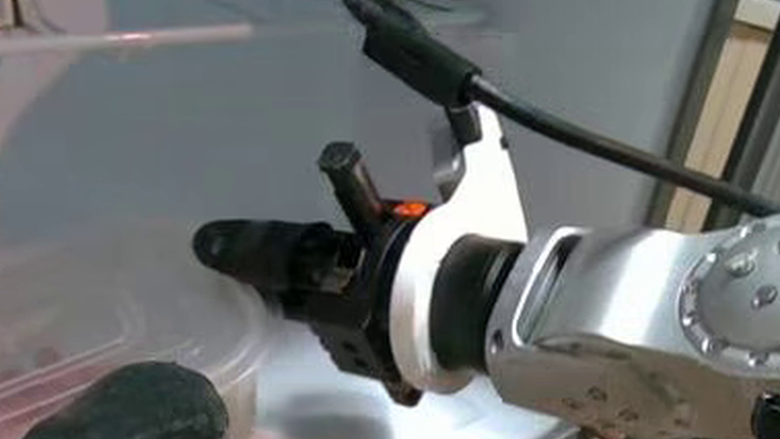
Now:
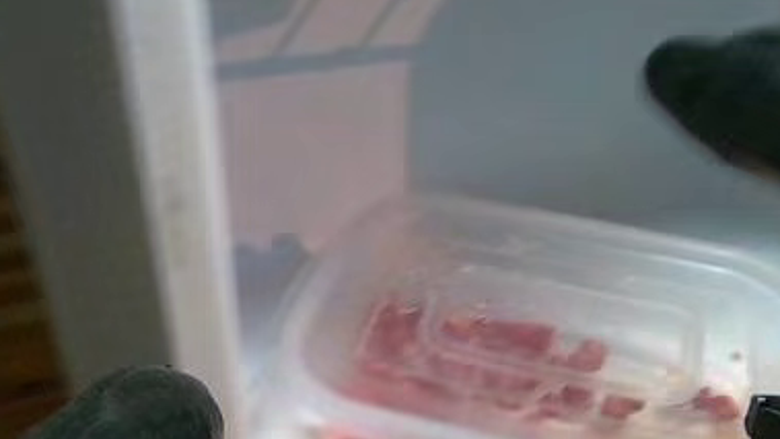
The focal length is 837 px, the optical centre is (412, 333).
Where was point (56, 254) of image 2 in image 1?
out of view
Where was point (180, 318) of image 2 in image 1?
out of view
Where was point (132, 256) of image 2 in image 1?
out of view
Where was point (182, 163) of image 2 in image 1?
out of view
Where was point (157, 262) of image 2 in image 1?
out of view
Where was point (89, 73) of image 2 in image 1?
out of view
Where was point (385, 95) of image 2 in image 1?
out of view
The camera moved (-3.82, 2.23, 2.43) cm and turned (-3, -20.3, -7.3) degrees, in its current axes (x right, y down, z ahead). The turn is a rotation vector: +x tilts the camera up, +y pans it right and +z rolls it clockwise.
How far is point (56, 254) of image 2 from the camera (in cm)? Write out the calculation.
In image 1: out of view, so can't triangulate
Depth by eye: about 14.6 cm
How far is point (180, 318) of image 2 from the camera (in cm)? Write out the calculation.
In image 1: out of view, so can't triangulate
Depth by eye: about 16.4 cm
